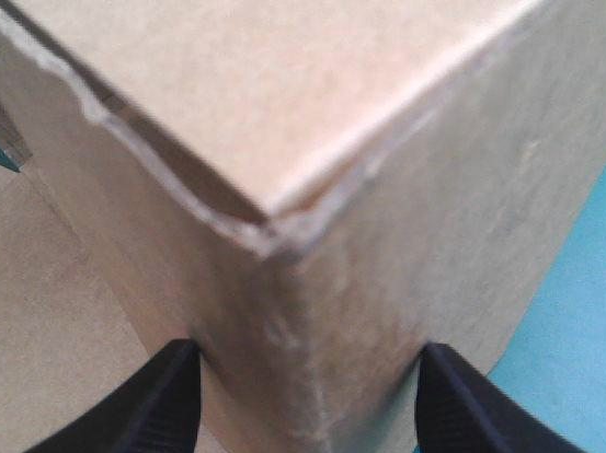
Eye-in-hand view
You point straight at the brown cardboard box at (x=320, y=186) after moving 0.1 cm right and 5.8 cm up.
